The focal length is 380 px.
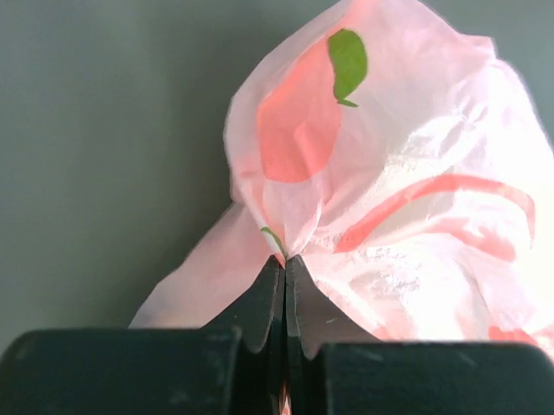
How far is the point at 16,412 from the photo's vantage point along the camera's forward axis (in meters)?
0.031

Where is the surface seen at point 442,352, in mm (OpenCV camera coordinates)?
(15, 13, 34)

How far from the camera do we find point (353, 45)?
16.9 centimetres

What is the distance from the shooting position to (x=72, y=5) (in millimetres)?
195

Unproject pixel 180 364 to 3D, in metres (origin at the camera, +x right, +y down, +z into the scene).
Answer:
(-0.008, 0.014, 0.033)

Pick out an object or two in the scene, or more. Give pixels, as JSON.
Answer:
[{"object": "film", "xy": [396, 204]}]

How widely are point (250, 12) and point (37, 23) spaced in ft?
0.384

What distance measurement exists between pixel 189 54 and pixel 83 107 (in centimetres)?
6.7

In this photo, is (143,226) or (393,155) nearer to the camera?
(393,155)

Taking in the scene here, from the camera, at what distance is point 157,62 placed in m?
0.220

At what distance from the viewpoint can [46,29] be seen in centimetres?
19.2

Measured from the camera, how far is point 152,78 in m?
0.221

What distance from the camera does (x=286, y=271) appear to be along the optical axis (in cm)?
12.9

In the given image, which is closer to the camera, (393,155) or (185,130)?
(393,155)

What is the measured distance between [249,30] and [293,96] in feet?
0.341

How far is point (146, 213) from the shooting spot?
236mm

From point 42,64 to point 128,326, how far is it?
0.521 feet
